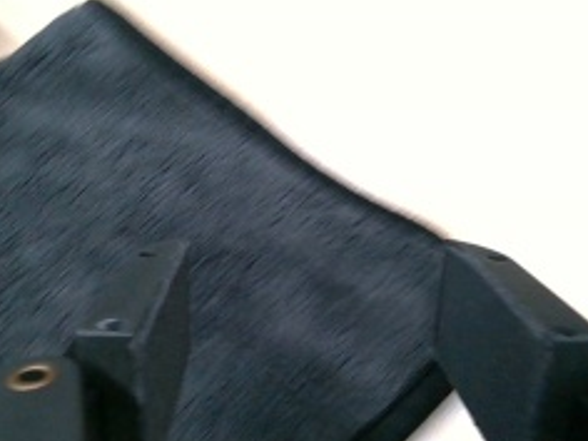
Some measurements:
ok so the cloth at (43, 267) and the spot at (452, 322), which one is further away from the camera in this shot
The cloth at (43, 267).

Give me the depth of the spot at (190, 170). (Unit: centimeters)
17.9 centimeters.

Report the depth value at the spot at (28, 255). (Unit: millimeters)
161 millimeters.

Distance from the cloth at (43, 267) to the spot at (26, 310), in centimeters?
1.4 centimeters.

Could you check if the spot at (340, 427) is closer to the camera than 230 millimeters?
Yes.

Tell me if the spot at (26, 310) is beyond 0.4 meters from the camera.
No.

